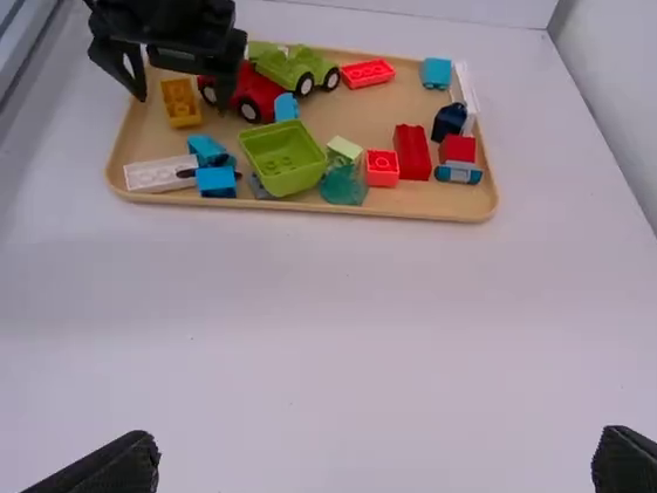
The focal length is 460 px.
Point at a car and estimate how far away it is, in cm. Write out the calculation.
Position in the image: (298, 70)
Endpoints: (267, 50), (332, 89)
Apparent span = √((332 - 267)² + (89 - 50)²) = 76 px
Actual span ≈ 8.2 cm
Depth = focal length × actual span / apparent span = 460 × 8.2 / 76 = 49.6 cm
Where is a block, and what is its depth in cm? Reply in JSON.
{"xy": [155, 176], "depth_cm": 41.5}
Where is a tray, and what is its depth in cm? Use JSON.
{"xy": [365, 116], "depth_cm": 52.8}
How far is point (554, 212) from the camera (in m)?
0.496
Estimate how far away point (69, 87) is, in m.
0.484
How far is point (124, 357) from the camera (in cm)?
33.8
